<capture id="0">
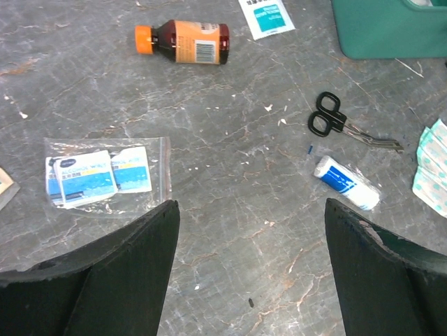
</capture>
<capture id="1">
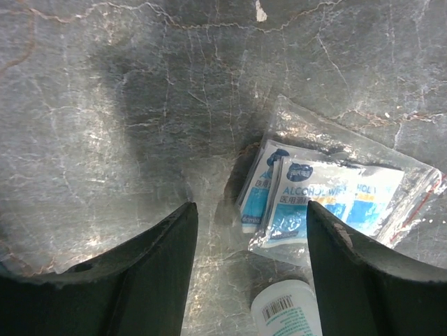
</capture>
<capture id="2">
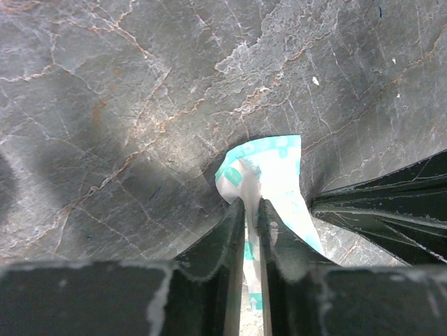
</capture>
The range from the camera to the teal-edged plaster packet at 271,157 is 0.152 metres.
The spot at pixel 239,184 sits 0.146 metres from the camera.
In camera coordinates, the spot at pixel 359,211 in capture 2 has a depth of 0.143 metres.
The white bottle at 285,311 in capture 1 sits 0.181 metres from the camera.
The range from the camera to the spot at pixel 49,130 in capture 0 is 0.336 metres.
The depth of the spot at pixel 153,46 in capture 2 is 0.121 metres.
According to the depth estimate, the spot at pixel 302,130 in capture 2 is 0.163 metres from the camera.
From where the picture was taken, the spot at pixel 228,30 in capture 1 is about 0.120 metres away.
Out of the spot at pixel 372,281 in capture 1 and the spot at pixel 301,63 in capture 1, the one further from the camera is the spot at pixel 301,63 in capture 1.
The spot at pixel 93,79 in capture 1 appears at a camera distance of 0.121 metres.
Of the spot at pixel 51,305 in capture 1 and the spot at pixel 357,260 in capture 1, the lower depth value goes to the spot at pixel 51,305 in capture 1.
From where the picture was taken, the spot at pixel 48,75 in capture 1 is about 0.118 metres away.
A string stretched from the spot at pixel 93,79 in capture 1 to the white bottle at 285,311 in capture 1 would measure 0.161 metres.
